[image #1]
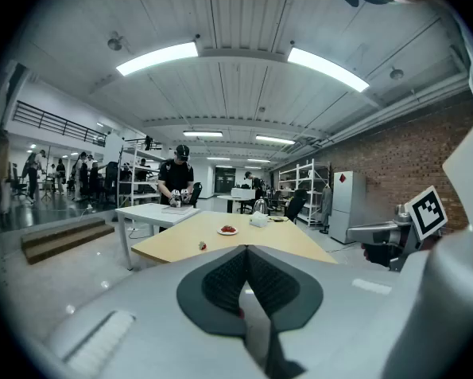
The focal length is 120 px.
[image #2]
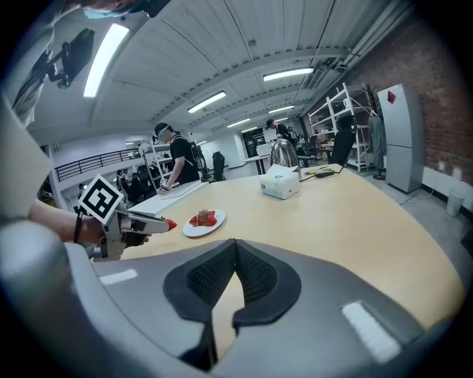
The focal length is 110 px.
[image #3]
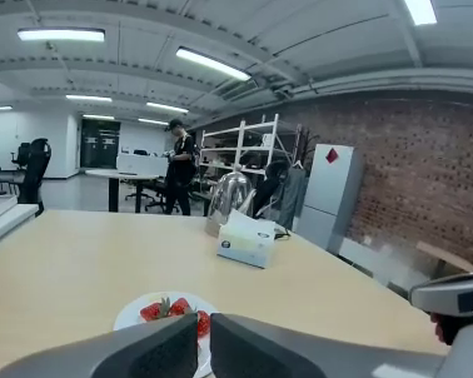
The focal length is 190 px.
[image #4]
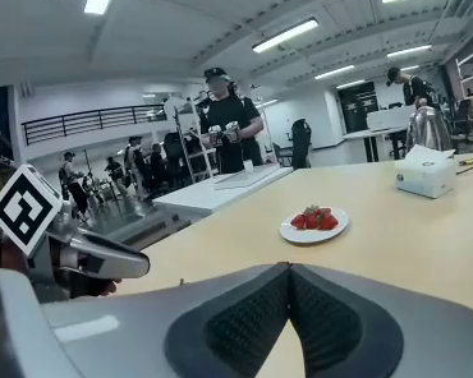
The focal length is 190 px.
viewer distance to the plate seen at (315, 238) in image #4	0.34 metres.
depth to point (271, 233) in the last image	0.44 metres.
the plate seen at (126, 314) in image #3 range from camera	0.19 metres.
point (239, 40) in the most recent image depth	2.66 metres.
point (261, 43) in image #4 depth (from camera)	2.61 metres.
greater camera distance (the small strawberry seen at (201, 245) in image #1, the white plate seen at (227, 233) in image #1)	The white plate.
